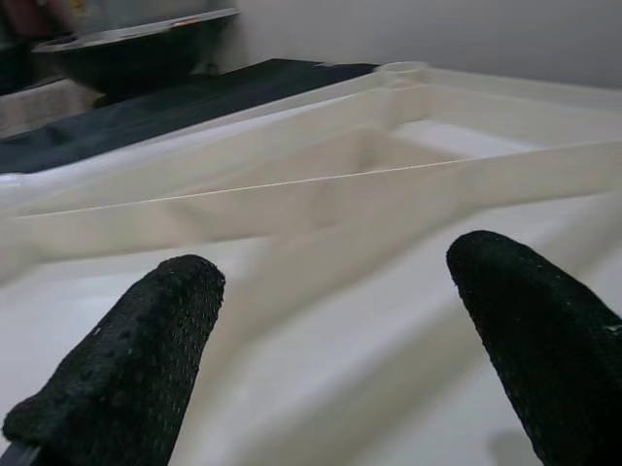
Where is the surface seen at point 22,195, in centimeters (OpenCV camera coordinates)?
(-19.9, -2.5, 27.3)

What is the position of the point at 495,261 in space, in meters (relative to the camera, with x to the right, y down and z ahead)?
(0.039, 0.006, 0.085)

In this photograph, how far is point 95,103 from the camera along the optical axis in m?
0.818

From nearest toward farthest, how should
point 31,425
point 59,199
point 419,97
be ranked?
point 31,425 → point 59,199 → point 419,97

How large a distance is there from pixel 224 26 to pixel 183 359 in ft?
2.939

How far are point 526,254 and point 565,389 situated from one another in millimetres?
27

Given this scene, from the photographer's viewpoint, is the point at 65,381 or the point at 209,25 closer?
the point at 65,381

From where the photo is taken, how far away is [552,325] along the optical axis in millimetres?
66

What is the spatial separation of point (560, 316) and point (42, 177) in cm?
33.0

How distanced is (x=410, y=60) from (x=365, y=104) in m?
0.220

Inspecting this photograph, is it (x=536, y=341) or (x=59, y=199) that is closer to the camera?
(x=536, y=341)

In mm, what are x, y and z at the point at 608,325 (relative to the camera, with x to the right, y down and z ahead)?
(45, 14, 60)

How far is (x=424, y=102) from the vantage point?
1.269 ft

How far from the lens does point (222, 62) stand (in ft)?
2.871

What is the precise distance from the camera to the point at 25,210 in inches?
10.51

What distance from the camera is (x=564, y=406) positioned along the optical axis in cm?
6.3

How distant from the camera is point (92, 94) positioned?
2.665ft

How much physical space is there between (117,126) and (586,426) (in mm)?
606

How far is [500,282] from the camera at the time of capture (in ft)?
0.269

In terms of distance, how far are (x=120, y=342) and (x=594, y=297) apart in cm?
7.8

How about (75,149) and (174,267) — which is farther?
(75,149)

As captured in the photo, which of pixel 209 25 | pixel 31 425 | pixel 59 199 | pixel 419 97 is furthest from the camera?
pixel 209 25

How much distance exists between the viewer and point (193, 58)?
33.54 inches
